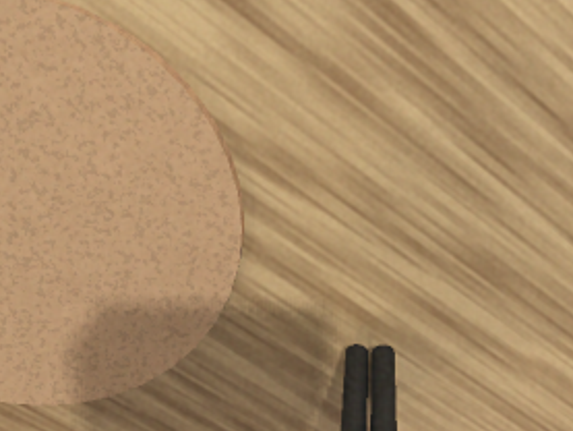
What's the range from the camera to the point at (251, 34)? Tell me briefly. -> It's about 11.9 centimeters away.
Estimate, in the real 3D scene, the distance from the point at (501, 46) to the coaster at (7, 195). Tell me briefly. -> Estimated: 10.4 centimeters.
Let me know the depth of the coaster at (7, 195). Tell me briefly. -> 13.2 centimeters or so.
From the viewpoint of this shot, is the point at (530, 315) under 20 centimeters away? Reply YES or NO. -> YES
